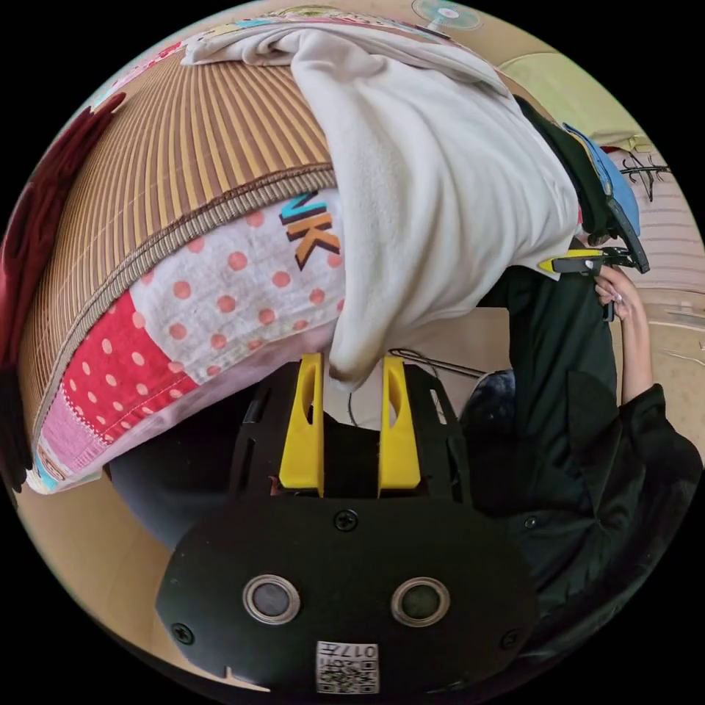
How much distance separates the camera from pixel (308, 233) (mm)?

79 millimetres.

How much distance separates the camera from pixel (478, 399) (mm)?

343 millimetres.

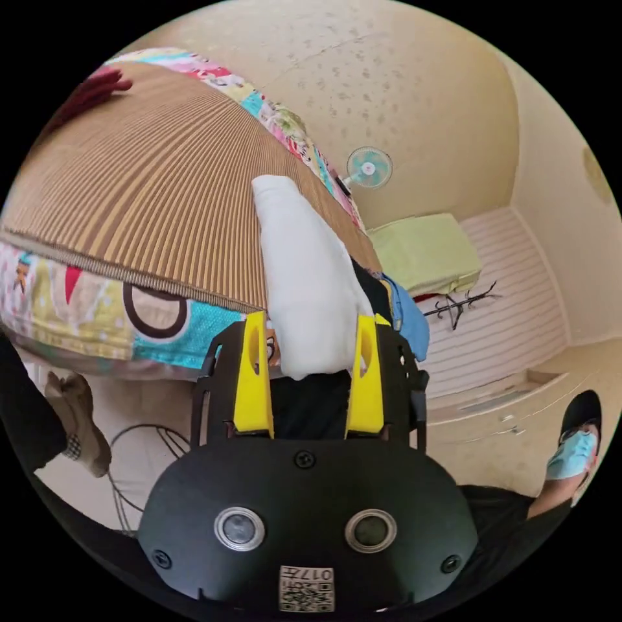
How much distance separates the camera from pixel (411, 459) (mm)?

43 millimetres.

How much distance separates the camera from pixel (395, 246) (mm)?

1853 millimetres.

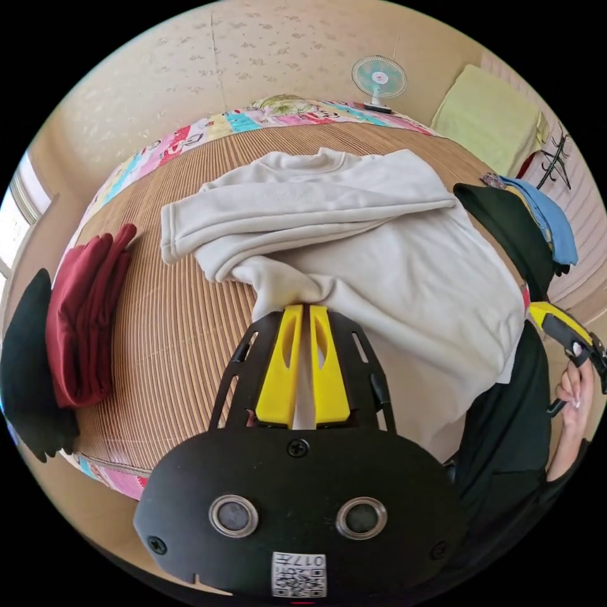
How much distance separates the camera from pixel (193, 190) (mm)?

263 millimetres.

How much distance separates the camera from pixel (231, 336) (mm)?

163 millimetres.

